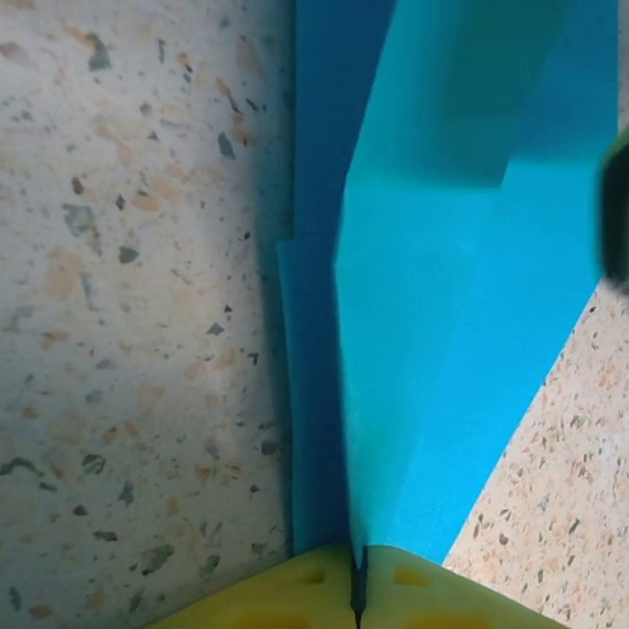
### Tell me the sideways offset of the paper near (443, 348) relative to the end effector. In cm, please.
Right 1.5 centimeters.

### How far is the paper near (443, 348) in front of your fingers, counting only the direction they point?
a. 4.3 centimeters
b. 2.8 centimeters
b.

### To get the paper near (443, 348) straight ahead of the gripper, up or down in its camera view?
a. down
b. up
b.

